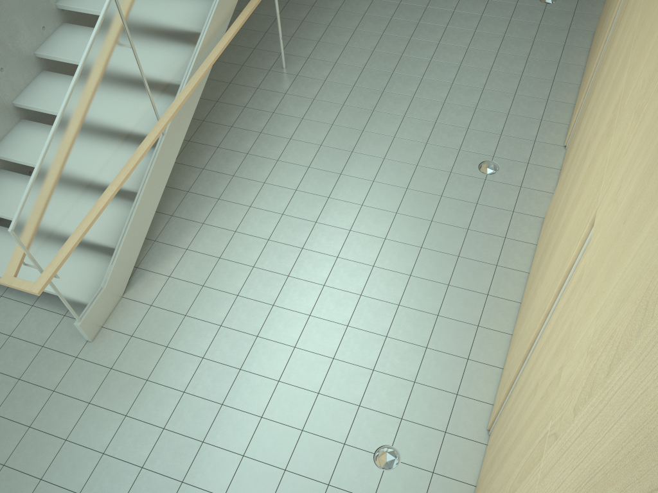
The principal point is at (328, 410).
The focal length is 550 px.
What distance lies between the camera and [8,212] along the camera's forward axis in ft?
15.2

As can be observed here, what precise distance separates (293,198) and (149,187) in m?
1.27

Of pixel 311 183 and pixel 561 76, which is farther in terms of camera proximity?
pixel 561 76

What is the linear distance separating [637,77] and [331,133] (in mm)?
3824

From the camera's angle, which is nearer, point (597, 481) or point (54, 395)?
point (597, 481)

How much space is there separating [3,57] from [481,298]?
451 cm

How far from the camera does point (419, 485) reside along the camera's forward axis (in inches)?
146

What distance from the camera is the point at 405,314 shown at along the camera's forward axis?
436 cm

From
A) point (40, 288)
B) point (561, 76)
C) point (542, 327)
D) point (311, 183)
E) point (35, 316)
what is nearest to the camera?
point (542, 327)

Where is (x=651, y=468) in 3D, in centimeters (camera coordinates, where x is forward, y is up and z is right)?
(80, -9, 47)

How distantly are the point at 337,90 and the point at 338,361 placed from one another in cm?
333

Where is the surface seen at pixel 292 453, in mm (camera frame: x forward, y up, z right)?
(3862, -310, -257)

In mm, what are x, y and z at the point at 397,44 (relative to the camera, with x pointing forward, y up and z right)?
(6008, 4023, 753)

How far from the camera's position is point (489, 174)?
16.5 ft

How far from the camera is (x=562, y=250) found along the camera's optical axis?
270cm

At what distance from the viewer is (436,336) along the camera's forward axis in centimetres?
425

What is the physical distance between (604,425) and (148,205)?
4.39 meters

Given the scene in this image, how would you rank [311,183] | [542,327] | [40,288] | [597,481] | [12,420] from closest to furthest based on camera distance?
1. [597,481]
2. [542,327]
3. [40,288]
4. [12,420]
5. [311,183]

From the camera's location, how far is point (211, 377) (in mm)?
4182

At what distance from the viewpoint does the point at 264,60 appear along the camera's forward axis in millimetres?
6004

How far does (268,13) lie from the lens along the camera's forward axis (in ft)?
21.1

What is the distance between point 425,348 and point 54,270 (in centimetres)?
266

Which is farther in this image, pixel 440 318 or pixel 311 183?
pixel 311 183
